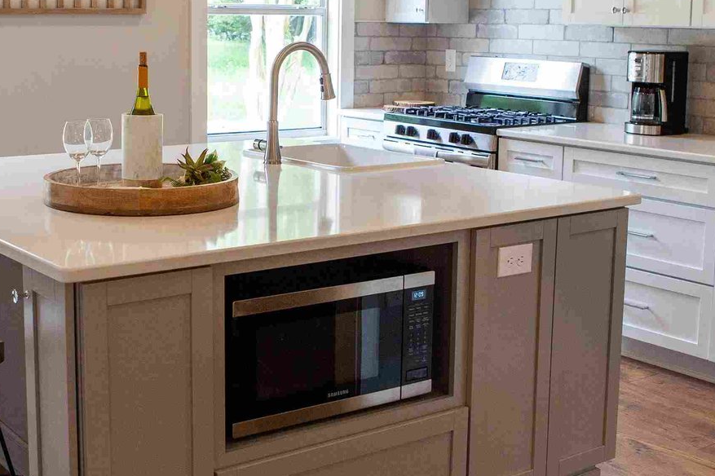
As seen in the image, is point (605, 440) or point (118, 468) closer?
point (118, 468)

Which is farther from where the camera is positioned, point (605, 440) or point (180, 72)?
point (180, 72)

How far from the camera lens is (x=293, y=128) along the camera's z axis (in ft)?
19.9

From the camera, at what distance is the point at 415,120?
547 centimetres

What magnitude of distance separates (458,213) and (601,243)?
1.79 feet

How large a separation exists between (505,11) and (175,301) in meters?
4.00

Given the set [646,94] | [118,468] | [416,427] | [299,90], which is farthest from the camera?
[299,90]

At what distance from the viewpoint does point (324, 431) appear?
2.68 metres

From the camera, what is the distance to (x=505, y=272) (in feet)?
9.64

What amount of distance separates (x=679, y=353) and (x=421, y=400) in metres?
2.05

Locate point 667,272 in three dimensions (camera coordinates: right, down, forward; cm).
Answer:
(119, 13, 453)

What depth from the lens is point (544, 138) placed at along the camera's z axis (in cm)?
488

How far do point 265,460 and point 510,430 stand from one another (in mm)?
782

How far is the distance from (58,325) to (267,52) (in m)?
3.71

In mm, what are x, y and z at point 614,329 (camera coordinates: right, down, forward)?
(711, 252, 3265)

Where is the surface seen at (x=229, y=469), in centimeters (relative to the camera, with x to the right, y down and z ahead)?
(-28, 50, 250)

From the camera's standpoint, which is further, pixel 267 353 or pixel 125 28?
pixel 125 28

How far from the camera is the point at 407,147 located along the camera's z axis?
5511 millimetres

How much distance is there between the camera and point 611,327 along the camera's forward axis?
10.7 feet

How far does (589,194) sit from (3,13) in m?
2.77

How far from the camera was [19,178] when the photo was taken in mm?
3270

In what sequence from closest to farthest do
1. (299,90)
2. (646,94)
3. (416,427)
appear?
1. (416,427)
2. (646,94)
3. (299,90)

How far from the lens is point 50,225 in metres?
2.59
